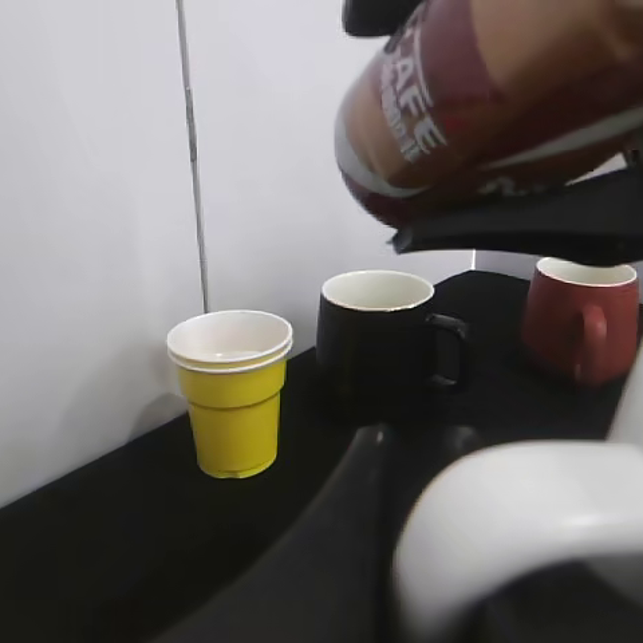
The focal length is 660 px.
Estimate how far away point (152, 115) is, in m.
0.400
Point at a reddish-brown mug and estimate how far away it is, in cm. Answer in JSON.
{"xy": [580, 320], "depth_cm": 50.2}
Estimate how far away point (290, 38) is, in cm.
47.6
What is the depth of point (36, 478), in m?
0.384
